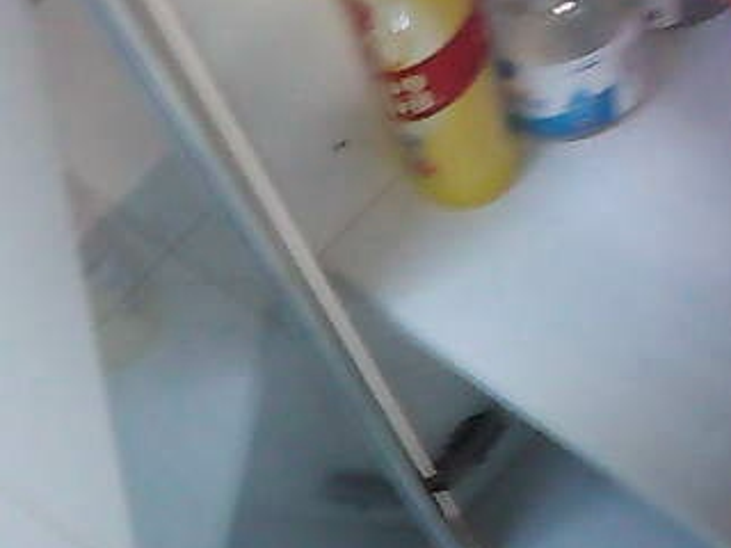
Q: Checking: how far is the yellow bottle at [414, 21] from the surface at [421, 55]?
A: 1.9 centimetres
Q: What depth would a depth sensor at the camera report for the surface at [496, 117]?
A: 54.4 centimetres
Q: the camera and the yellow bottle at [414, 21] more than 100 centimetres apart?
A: no
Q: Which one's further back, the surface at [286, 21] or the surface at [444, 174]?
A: the surface at [444, 174]
